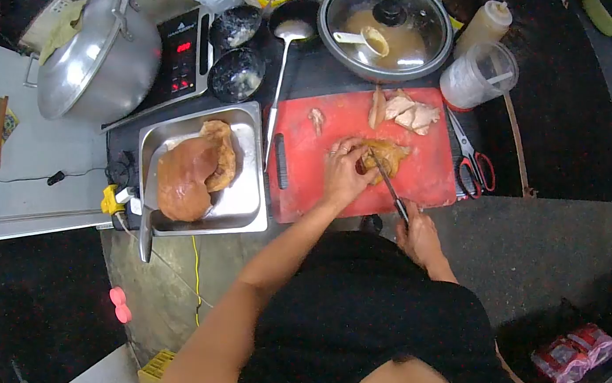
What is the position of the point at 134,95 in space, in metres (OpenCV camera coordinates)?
(-0.418, -0.232, 0.528)

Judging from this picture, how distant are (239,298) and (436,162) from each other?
1.495 feet

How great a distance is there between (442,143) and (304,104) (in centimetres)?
30.8

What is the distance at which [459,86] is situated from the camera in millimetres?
426

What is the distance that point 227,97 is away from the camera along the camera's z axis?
580 mm

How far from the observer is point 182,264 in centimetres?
142.9

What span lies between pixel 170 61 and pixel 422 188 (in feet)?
2.179

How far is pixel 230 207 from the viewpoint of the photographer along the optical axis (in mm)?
599

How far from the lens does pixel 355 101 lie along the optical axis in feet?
1.787

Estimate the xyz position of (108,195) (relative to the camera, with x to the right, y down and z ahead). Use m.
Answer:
(-0.546, 0.008, 0.600)

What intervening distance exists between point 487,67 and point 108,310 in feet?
8.248

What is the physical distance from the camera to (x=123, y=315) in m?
1.511

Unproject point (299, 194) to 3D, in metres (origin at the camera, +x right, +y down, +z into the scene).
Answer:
(-0.014, 0.007, 0.563)

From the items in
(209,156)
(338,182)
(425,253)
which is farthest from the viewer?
(209,156)

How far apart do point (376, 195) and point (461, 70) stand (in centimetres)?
30.0

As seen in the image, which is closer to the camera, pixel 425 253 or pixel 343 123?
pixel 425 253

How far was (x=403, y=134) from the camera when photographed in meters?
0.527

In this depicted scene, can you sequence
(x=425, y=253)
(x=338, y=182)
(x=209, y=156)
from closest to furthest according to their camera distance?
(x=425, y=253) → (x=338, y=182) → (x=209, y=156)

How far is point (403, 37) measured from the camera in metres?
0.562

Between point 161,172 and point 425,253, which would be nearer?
point 425,253

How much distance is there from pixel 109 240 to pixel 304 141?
1.781 meters

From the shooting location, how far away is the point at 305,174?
0.564 meters
